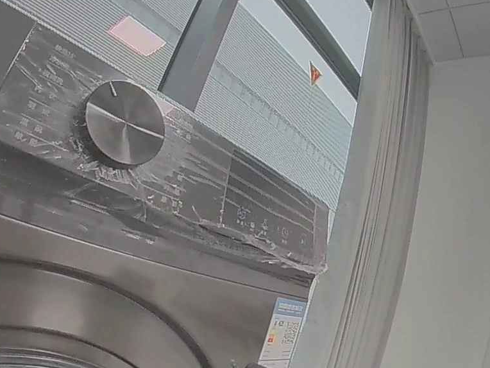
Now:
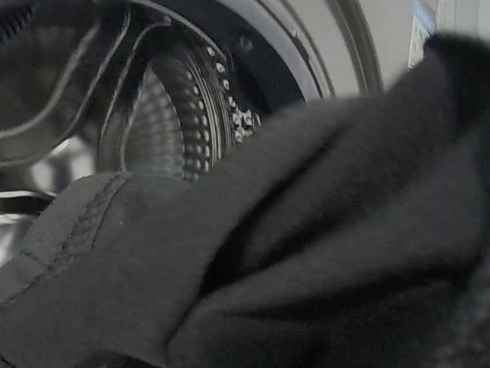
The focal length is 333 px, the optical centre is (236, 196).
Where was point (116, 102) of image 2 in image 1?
hidden
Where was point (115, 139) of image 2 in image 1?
hidden
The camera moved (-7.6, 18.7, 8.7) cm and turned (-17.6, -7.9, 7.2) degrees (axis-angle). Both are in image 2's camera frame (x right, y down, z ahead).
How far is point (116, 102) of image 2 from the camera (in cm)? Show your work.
Same point in image 1: hidden, so can't triangulate
Depth by eye ≈ 42.1 cm
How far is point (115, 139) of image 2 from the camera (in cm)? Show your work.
Same point in image 1: hidden, so can't triangulate
Depth by eye ≈ 42.6 cm
